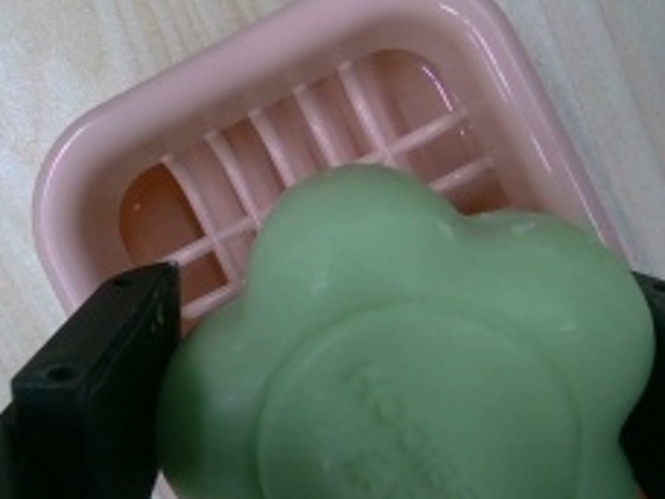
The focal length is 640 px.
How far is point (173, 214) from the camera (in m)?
0.13
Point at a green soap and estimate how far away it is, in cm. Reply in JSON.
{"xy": [401, 395], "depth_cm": 6.8}
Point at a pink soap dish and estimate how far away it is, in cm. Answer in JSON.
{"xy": [383, 74], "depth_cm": 12.5}
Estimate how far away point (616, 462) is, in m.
0.08
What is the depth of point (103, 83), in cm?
13.4
